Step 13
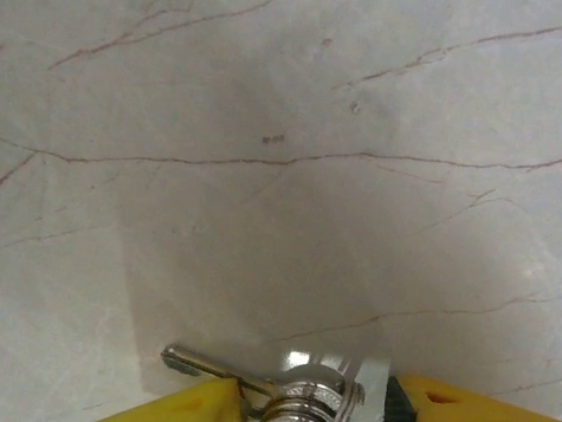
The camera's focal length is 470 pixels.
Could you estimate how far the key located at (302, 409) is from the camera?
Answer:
roughly 91 millimeters
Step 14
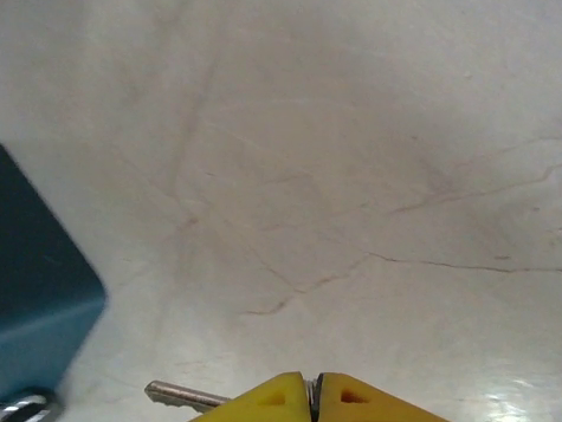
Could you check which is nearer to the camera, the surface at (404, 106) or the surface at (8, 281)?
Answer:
the surface at (404, 106)
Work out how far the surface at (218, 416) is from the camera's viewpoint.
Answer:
roughly 72 millimeters
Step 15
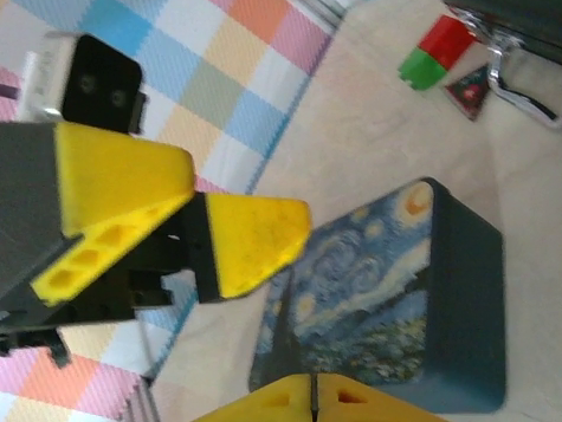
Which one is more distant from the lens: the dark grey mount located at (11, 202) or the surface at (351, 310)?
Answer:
the surface at (351, 310)
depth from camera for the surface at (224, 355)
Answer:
roughly 575 millimeters
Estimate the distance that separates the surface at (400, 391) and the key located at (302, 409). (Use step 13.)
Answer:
roughly 22 millimeters
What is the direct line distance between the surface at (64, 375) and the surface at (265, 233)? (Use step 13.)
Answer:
roughly 55 millimeters
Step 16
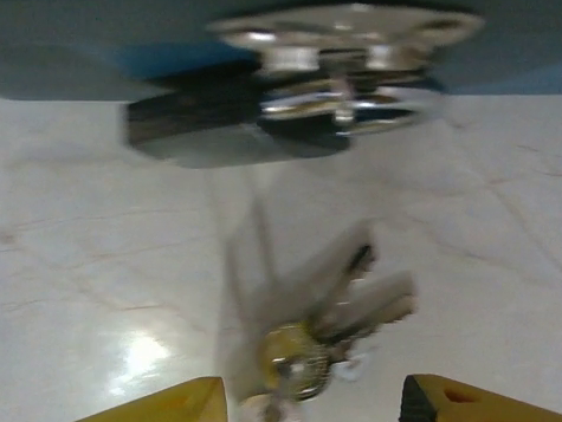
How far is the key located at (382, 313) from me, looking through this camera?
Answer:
roughly 107 millimeters
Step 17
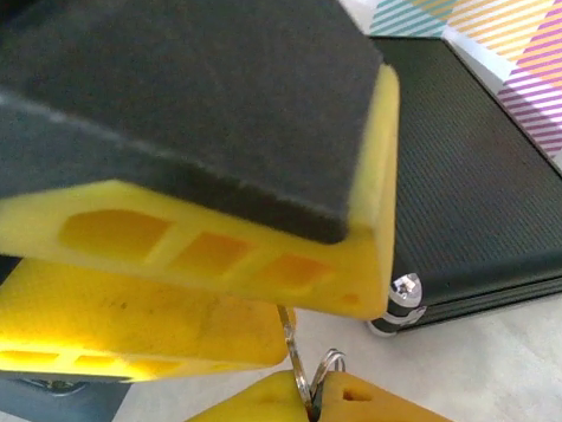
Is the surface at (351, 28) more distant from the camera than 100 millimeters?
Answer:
no
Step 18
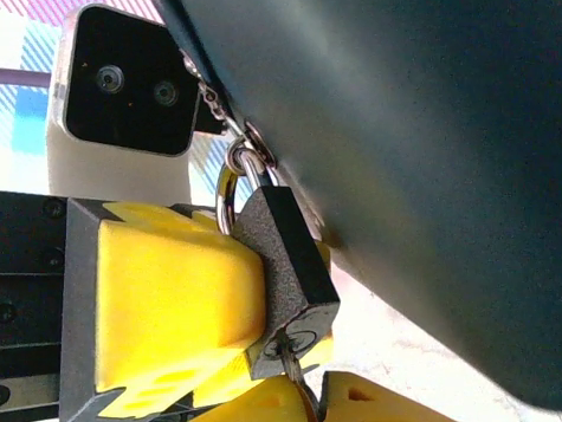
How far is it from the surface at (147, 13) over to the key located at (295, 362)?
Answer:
roughly 639 millimeters
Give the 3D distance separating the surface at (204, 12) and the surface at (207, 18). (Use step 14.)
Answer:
roughly 3 millimeters
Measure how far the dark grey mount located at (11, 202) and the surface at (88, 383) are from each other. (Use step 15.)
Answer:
roughly 726 millimeters
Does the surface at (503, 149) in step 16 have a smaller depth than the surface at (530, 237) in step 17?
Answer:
yes
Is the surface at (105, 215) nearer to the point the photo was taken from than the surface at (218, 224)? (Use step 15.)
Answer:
yes
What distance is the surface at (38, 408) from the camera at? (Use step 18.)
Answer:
roughly 140 millimeters
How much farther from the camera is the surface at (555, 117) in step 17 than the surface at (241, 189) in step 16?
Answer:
350 millimeters
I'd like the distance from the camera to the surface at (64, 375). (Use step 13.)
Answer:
roughly 99 millimeters
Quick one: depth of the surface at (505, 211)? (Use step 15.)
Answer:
roughly 316 millimeters
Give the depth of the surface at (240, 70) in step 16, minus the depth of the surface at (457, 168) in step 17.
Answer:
-287 millimeters
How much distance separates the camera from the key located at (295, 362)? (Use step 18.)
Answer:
roughly 96 millimeters
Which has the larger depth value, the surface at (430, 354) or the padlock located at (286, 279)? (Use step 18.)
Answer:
the surface at (430, 354)
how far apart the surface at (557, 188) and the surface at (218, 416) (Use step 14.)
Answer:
roughly 109 millimeters
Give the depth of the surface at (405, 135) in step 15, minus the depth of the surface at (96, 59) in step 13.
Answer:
388 millimeters
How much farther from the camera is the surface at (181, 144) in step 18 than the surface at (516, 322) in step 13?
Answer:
85 millimeters
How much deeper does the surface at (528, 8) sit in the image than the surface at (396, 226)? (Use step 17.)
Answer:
roughly 134 millimeters
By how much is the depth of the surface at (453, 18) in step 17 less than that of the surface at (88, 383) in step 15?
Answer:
276 millimeters
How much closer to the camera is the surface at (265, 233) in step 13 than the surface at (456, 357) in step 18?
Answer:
138 millimeters
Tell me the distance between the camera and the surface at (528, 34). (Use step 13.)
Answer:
roughly 68 millimeters
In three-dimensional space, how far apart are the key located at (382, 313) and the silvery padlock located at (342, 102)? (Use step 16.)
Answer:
roughly 63 millimeters
